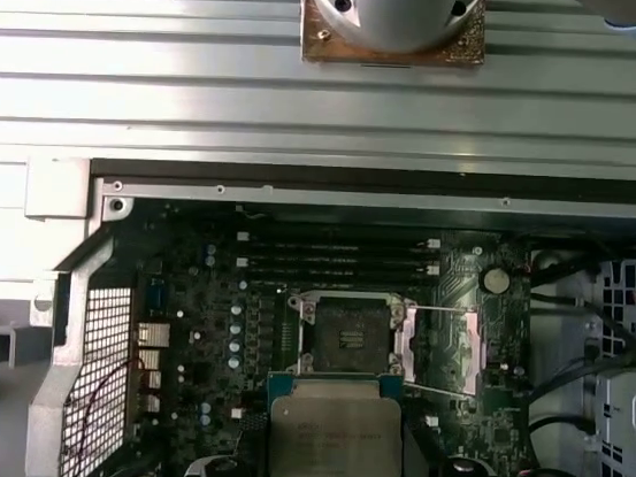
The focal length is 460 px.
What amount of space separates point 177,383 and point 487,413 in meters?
0.24

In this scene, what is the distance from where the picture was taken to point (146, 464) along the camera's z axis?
0.32 meters

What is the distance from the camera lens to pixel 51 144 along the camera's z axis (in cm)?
39.1

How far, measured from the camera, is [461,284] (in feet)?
1.19

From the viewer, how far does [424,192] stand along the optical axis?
0.22 metres

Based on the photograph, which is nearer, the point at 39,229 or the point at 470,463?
the point at 470,463

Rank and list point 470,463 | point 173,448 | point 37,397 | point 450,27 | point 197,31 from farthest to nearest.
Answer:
point 197,31
point 450,27
point 173,448
point 37,397
point 470,463

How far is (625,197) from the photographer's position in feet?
0.73

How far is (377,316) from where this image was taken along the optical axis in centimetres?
35.9

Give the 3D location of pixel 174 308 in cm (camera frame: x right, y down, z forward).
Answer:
(-11.4, 5.5, 35.6)

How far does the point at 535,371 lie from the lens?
372 mm

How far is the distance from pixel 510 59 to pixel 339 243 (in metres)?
0.23

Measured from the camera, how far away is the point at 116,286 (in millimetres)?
295

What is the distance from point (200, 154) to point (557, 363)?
34.6 cm

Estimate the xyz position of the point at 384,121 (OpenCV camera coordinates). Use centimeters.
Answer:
(5.8, -10.2, 40.1)

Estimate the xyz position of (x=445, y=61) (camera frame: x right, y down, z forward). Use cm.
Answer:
(10.9, -15.2, 39.6)

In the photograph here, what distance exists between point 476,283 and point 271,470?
0.865ft

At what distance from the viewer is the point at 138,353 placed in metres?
0.33

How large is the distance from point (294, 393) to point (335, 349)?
21.3 centimetres

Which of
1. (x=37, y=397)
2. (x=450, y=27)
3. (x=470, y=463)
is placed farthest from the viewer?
(x=450, y=27)

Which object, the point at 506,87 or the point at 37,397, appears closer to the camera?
the point at 37,397

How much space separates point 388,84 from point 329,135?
0.07m

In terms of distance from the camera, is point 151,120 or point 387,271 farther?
point 151,120
